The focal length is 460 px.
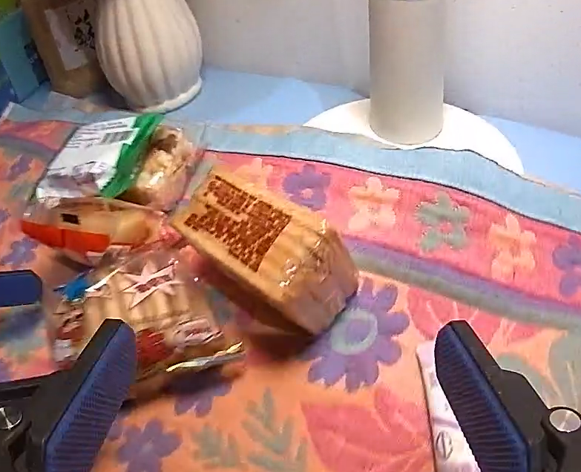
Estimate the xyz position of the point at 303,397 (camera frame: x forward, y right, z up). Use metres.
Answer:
(0.191, 0.006, -0.071)

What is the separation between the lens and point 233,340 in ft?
0.64

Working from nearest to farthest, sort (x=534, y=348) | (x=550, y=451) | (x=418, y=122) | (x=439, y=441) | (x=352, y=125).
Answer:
(x=550, y=451) < (x=439, y=441) < (x=534, y=348) < (x=418, y=122) < (x=352, y=125)

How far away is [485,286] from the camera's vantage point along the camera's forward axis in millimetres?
204

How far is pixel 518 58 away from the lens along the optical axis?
0.28 meters

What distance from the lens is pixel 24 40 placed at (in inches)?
17.17

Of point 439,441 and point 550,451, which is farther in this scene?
point 439,441

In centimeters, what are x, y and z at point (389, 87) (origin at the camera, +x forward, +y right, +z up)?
(26.7, 6.2, 9.1)

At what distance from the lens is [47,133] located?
355 mm

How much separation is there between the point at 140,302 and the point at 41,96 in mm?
390

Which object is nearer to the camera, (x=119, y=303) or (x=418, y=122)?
(x=119, y=303)

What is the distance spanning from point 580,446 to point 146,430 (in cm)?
17.6

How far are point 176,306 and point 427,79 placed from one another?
194 millimetres

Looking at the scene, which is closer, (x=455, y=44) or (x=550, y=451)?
(x=550, y=451)

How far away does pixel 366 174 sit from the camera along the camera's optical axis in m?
0.24

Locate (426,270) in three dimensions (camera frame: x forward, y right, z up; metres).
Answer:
(0.212, 0.065, -0.017)

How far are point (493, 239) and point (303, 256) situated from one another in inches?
4.08

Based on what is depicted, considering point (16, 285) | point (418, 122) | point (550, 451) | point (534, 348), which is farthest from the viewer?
point (418, 122)

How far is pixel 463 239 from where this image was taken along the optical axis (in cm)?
21.3

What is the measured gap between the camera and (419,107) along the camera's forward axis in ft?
0.89

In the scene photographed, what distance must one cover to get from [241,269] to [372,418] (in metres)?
0.08

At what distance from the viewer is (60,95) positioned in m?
0.43

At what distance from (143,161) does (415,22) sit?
0.18 metres
